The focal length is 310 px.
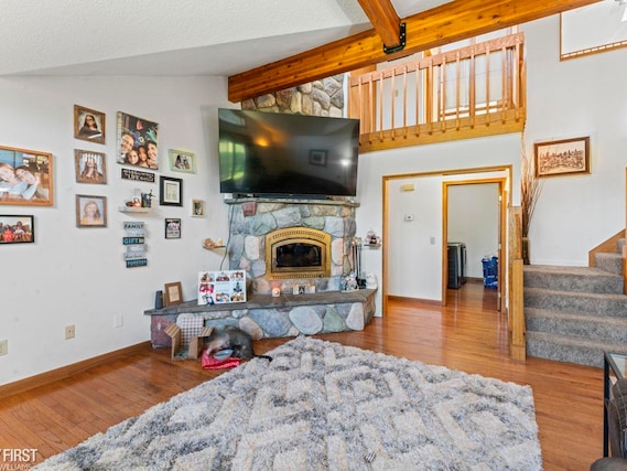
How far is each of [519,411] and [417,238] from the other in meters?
3.42

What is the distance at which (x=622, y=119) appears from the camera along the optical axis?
12.1 feet

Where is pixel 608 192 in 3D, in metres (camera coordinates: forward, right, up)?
(3.78, 3.69, 0.54)

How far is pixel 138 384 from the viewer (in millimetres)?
2436

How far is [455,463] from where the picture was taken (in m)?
1.51

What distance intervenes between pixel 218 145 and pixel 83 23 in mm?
1817

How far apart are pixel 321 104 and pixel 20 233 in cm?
363

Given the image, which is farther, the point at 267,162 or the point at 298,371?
the point at 267,162

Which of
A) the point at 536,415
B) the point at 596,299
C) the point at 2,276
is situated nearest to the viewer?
the point at 536,415

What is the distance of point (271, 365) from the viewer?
2.66 m

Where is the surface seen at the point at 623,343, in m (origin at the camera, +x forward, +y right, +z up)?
(2.66, 2.72, -0.95)

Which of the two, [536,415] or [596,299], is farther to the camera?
[596,299]

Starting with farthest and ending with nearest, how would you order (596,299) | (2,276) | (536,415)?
1. (596,299)
2. (2,276)
3. (536,415)

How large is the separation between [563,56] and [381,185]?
2905 mm

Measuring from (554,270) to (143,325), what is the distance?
442 cm

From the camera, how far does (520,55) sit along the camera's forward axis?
3503 millimetres

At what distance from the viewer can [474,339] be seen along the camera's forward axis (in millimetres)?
3328

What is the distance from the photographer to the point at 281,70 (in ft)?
10.8

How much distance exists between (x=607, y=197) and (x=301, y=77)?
401 cm

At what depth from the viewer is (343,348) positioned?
303 cm

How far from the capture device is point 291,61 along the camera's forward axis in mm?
3202

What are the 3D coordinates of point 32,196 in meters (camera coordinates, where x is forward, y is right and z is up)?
(2.40, -2.07, 0.28)
